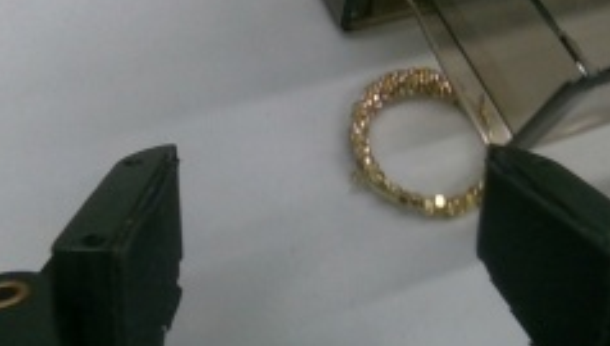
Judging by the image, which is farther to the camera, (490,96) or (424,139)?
(424,139)

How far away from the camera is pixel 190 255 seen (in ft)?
0.46

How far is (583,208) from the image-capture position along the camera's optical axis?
74mm

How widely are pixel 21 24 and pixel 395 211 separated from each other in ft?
0.42

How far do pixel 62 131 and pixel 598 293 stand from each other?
135 mm

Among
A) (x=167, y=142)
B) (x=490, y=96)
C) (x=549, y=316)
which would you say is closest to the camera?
(x=549, y=316)

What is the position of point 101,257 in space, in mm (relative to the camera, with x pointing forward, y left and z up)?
(63, 23, -10)

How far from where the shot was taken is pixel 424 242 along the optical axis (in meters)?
0.15

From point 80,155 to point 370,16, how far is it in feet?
0.32

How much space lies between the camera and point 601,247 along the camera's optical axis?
67 millimetres

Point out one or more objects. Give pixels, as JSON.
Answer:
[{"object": "ring", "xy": [416, 142]}]

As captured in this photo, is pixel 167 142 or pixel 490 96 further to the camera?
pixel 167 142

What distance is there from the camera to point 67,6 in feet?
0.57

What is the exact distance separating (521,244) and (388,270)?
63mm

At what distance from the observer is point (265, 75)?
16.7 centimetres

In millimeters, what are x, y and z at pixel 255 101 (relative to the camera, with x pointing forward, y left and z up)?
(163, 15, 21)

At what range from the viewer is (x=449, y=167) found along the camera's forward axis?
160 mm

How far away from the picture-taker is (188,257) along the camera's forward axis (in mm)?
139
